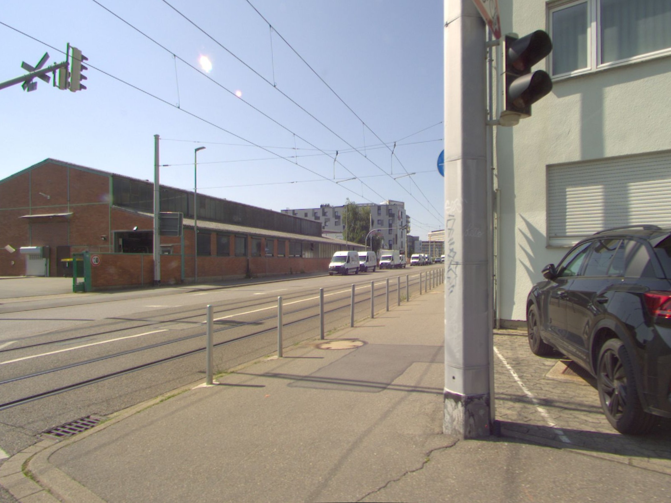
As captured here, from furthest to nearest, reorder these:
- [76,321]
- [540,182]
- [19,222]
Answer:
[19,222]
[76,321]
[540,182]

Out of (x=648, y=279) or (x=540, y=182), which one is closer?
(x=648, y=279)

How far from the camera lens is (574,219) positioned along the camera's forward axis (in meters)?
6.85

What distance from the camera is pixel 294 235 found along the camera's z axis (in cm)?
4830

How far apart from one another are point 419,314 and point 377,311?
2138mm

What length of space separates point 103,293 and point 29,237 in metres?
18.7

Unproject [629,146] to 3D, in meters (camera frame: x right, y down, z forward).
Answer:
(4.66, -1.61, 6.28)

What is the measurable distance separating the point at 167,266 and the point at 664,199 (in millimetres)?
27140

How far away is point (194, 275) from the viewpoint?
30240mm

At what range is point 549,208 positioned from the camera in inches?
278

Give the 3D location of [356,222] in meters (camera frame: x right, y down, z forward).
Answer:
(4.04, -5.19, 77.61)

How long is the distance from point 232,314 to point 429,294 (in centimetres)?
882

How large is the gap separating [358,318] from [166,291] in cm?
1602

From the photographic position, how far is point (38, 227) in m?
34.2

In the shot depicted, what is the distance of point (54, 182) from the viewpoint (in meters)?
33.6

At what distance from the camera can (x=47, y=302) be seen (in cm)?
1792

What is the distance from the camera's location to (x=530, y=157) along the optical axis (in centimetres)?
719

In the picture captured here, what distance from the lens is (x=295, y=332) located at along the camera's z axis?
8.71m

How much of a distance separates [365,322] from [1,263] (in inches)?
1499

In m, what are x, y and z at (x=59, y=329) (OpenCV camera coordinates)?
(-6.11, 1.67, 9.54)

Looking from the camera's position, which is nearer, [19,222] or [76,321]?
[76,321]

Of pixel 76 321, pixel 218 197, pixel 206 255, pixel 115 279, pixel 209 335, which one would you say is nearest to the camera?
pixel 209 335

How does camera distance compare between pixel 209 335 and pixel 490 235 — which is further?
pixel 209 335
